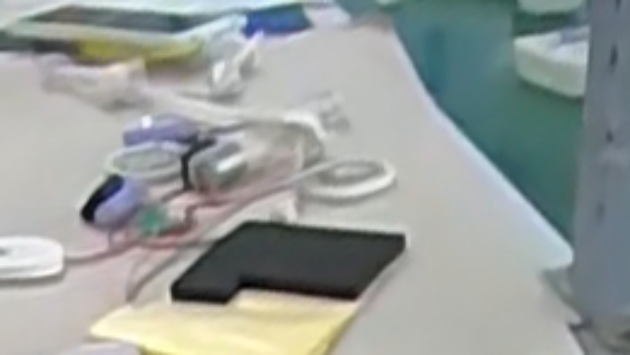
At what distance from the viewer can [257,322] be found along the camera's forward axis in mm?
756

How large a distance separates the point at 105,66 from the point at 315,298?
0.449 m

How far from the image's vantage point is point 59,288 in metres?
0.831

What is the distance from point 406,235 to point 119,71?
376 millimetres

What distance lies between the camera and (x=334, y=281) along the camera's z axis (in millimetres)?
817

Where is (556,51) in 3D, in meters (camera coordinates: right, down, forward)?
(0.181, -0.094, 1.241)

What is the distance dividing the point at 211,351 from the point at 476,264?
0.169 meters

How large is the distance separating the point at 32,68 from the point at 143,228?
346 mm

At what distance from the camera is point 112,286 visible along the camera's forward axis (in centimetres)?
84.1

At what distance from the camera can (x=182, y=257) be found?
84.3 cm

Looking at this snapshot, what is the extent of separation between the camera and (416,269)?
2.747 feet

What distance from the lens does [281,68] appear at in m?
1.211

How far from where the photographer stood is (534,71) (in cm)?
123.9

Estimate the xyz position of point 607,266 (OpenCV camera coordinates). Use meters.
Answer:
(0.139, 0.042, 0.780)

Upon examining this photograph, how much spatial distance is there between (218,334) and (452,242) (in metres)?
0.173

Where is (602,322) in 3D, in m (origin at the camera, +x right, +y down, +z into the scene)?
(0.135, 0.068, 0.772)

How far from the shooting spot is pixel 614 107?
0.745 m

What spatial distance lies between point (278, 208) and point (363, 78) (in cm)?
22.2
